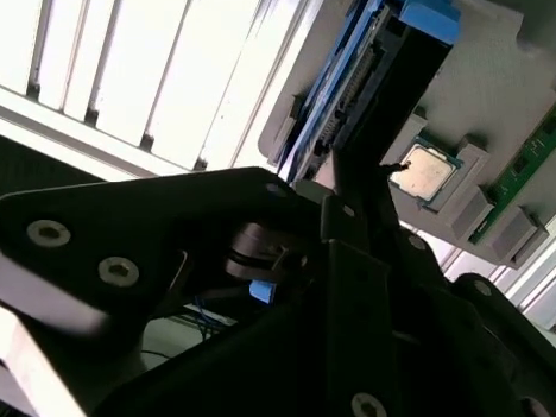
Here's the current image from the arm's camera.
Prompt: Compare the depth of the point at 294,13 and the point at 101,365; which is closer to the camera?
Response: the point at 101,365

Prompt: I need to know if the point at 535,310 is closer than 0.5 meters to the camera.
Response: yes

Prompt: is the point at 267,132 closer than 0.2 meters to the camera
Response: no

Prompt: Along the viewing direction, how far away is the point at 493,44?
Response: roughly 0.266 meters

Prompt: Tell me the distance between the camera and the point at 101,63.
Response: roughly 0.309 meters

Prompt: Can you tell how far the point at 415,147 is from the camera?
Response: roughly 0.290 meters

